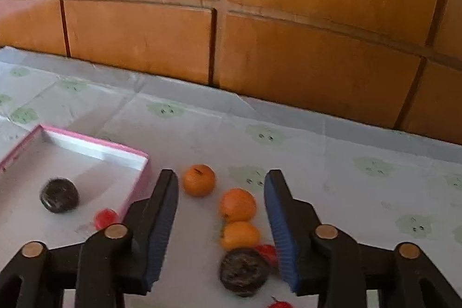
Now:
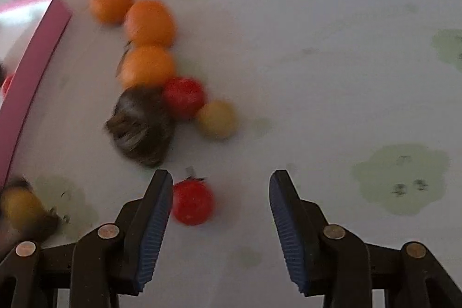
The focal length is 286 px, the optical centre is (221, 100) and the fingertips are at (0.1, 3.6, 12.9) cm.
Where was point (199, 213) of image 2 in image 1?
out of view
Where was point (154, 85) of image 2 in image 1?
[250, 248]
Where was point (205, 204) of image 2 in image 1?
out of view
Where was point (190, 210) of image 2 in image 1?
out of view
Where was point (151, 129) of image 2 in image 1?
[261, 273]
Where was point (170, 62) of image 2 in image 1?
[258, 235]
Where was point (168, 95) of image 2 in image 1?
[263, 255]
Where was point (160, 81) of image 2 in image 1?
[252, 246]
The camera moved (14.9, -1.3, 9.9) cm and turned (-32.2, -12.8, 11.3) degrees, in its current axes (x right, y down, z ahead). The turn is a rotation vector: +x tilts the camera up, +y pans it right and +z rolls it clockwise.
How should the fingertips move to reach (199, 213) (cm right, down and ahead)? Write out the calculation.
In image 1: out of view, so can't triangulate
Depth by eye ≈ 14.4 cm
Right of the camera ≈ -1.2 cm
Down from the camera ≈ 6.1 cm
Offset = (right, down, depth) - fingertips = (-1.2, 6.1, 14.4) - (0.1, 3.6, 12.9) = (-1.3, 2.5, 1.5) cm
Between the fingers? no
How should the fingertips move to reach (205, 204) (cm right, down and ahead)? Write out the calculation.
In image 1: out of view, so can't triangulate
Depth by eye ≈ 14.4 cm
Right of the camera ≈ -0.8 cm
Down from the camera ≈ 5.5 cm
Offset = (right, down, depth) - fingertips = (-0.8, 5.5, 14.4) - (0.1, 3.6, 12.9) = (-0.9, 1.9, 1.5) cm
Between the fingers? no
